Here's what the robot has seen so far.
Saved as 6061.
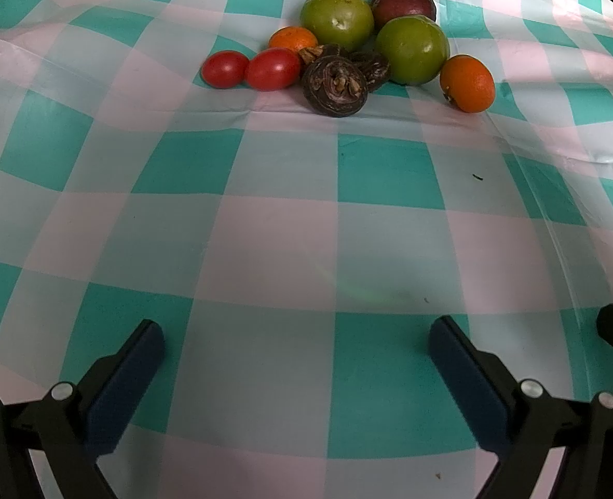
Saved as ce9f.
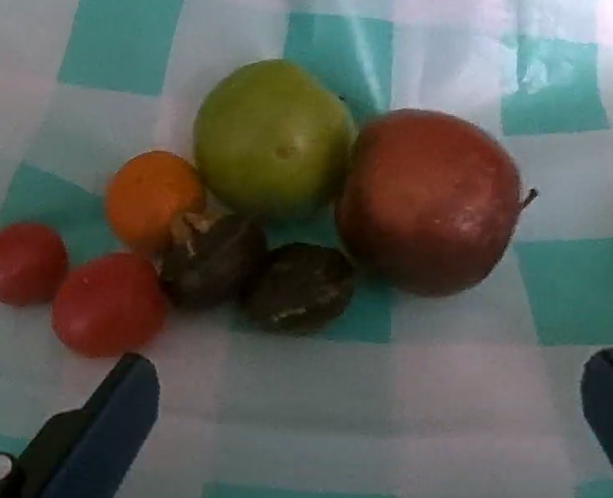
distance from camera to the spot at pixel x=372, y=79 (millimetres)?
231
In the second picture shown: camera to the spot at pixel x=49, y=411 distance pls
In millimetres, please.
148
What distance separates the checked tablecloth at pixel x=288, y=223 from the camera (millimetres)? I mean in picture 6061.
143
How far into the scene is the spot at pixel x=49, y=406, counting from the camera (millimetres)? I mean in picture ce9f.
149
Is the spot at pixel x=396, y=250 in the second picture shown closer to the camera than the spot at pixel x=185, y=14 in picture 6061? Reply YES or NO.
YES
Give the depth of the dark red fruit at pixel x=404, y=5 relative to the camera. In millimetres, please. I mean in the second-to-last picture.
202
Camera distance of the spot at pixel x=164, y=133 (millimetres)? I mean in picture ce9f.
224
